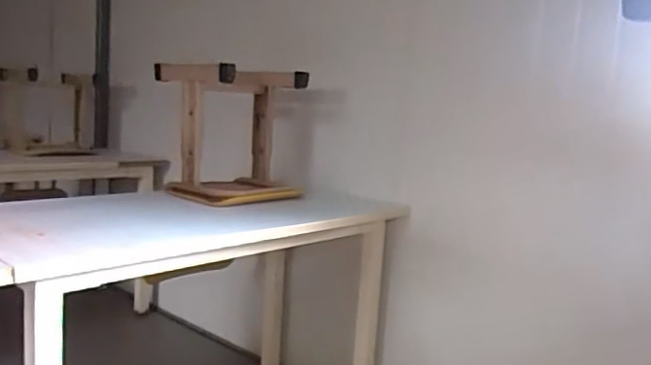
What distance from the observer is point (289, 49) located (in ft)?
6.842

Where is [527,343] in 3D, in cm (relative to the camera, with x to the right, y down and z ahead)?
(68.4, 54.6, 198.9)

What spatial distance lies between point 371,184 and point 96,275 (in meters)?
1.267

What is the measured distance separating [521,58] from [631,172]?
0.490 metres

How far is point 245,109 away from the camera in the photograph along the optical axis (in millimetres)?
1920

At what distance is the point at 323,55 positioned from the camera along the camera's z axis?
6.599ft

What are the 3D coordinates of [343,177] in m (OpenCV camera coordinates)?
(0.069, -0.020, 2.233)

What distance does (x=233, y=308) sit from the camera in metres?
2.283

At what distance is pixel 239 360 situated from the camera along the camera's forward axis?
228.5cm

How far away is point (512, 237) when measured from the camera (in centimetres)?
206.4

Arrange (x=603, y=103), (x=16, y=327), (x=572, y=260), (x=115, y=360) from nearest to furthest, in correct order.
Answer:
(x=16, y=327) < (x=603, y=103) < (x=572, y=260) < (x=115, y=360)

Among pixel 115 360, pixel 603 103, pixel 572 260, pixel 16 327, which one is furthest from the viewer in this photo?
pixel 115 360

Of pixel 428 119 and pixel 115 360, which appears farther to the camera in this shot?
pixel 115 360

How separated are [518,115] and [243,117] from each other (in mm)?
902

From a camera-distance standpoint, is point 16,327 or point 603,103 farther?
point 603,103

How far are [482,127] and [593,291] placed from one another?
649mm

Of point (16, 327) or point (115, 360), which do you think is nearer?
point (16, 327)

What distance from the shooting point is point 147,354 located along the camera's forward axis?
2.317 metres

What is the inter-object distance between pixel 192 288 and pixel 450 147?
1140 millimetres

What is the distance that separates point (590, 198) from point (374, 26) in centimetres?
90.0

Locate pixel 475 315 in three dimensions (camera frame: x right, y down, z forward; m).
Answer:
(0.538, 0.475, 2.099)

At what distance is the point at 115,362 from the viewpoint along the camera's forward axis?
2266 mm

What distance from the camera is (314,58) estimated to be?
204.7 cm
